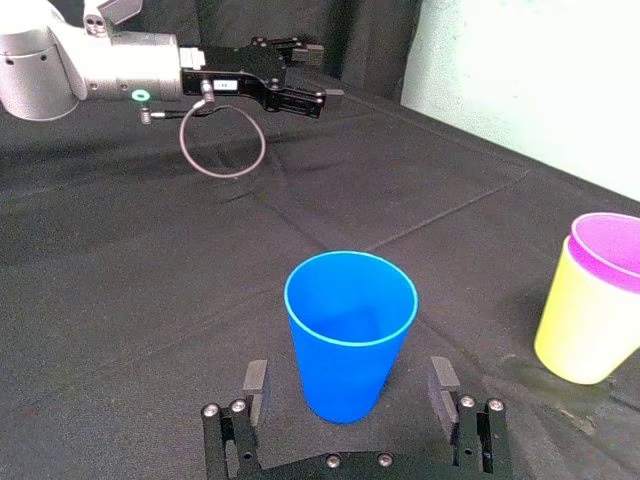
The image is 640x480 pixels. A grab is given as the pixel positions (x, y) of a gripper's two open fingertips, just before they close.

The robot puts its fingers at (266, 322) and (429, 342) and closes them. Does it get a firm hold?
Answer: Yes

